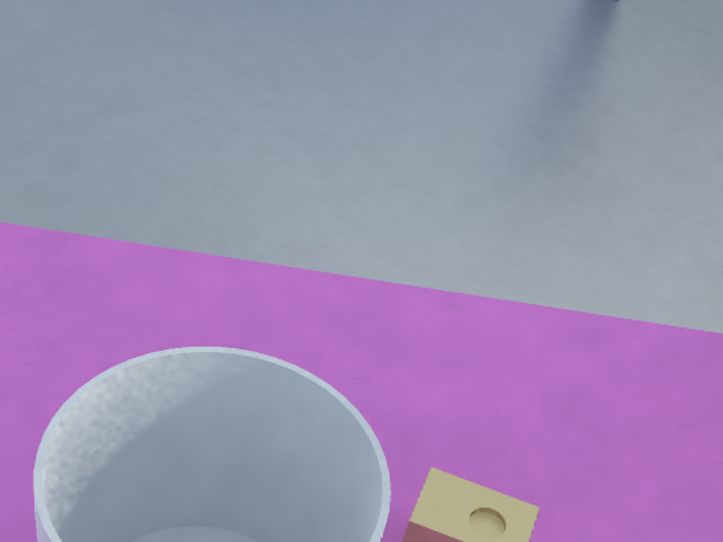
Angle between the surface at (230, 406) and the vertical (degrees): 4°
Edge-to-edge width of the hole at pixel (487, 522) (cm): 3 centimeters
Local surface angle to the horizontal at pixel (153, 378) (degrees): 89°
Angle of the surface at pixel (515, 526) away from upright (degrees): 90°
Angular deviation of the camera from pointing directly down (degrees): 49°
